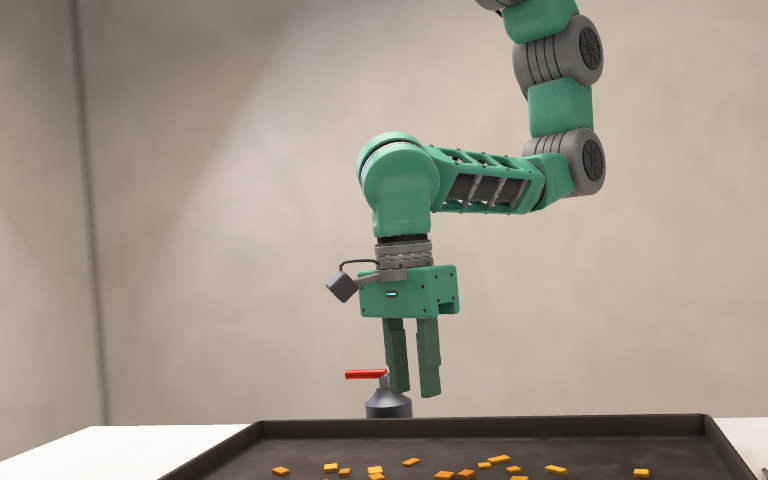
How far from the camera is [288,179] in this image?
2.612 m

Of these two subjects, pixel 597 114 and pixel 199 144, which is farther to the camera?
pixel 199 144

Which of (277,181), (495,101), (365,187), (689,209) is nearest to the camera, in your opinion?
(365,187)

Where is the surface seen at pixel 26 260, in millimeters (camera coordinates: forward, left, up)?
(2510, 1317, -76)

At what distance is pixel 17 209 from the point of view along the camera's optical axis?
2.490m

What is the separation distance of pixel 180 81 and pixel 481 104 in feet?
3.994

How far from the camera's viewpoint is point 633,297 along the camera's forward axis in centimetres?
227.7

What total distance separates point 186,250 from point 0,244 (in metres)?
0.651

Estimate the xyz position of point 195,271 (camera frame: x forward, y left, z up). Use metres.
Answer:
(2.723, 0.754, -0.126)

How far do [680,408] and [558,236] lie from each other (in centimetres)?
68.7

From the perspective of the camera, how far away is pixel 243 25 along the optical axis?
8.722 ft

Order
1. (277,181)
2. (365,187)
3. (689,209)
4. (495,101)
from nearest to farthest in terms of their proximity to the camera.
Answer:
(365,187)
(689,209)
(495,101)
(277,181)

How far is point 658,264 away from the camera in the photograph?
2255 mm

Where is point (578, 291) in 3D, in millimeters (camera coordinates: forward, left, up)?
(2324, -664, -176)

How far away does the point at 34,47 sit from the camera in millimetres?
2639

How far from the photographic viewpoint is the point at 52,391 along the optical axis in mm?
2577

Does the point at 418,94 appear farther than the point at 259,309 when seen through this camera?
No

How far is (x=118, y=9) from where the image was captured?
110.71 inches

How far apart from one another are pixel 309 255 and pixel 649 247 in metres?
1.211

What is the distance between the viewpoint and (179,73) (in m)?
2.737

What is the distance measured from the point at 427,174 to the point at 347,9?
199.0 cm

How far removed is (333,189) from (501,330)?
80.6 cm

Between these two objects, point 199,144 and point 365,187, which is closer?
point 365,187
